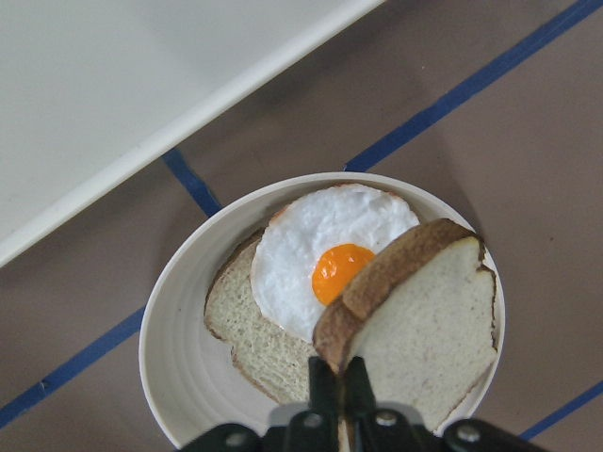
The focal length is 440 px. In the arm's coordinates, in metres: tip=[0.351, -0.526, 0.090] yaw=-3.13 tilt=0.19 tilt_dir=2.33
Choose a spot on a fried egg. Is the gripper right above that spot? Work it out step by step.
Fried egg: at (315, 245)
Spot straight below the gripper: (310, 308)
Gap right in the picture ≈ 0.003 m
Gap up in the picture ≈ 0.033 m
Picture right, in the arm's axes = (cos(yaw), sin(yaw)) = (cos(-3.13), sin(-3.13)) = (-1.000, -0.012)
Picture up, in the arm's axes = (-sin(yaw), cos(yaw)) = (0.012, -1.000)
Move = gap right × picture right + gap up × picture up = 0.003 × (-1.000, -0.012) + 0.033 × (0.012, -1.000) = (-0.003, -0.033) m
New position = tip + move = (0.351, -0.526) + (-0.003, -0.033) = (0.348, -0.559) m
Distance to move = √((-0.003)² + (-0.033)²) = 0.033 m
Lined up (within 0.02 m)? 0.033 ≥ 0.02, so no
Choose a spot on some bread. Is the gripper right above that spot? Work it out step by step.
Bread: at (270, 357)
Spot straight below the gripper: (310, 308)
Gap right in the picture ≈ -0.020 m
Gap up in the picture ≈ -0.032 m
Picture right, in the arm's axes = (cos(yaw), sin(yaw)) = (cos(-3.13), sin(-3.13)) = (-1.000, -0.012)
Picture up, in the arm's axes = (-sin(yaw), cos(yaw)) = (0.012, -1.000)
Move = gap right × picture right + gap up × picture up = -0.020 × (-1.000, -0.012) + (-0.032) × (0.012, -1.000) = (0.020, 0.032) m
New position = tip + move = (0.351, -0.526) + (0.020, 0.032) = (0.371, -0.494) m
Distance to move = √(0.020² + 0.032²) = 0.038 m
Lined up (within 0.02 m)? 0.038 ≥ 0.02, so no
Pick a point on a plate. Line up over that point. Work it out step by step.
Plate: at (195, 391)
Spot straight below the gripper: (310, 308)
Gap right in the picture ≈ -0.064 m
Gap up in the picture ≈ -0.054 m
Picture right, in the arm's axes = (cos(yaw), sin(yaw)) = (cos(-3.13), sin(-3.13)) = (-1.000, -0.012)
Picture up, in the arm's axes = (-sin(yaw), cos(yaw)) = (0.012, -1.000)
Move = gap right × picture right + gap up × picture up = -0.064 × (-1.000, -0.012) + (-0.054) × (0.012, -1.000) = (0.063, 0.055) m
New position = tip + move = (0.351, -0.526) + (0.063, 0.055) = (0.414, -0.471) m
Distance to move = √(0.063² + 0.055²) = 0.084 m
Lined up to begin with (within 0.02 m)? 0.084 ≥ 0.02, so no
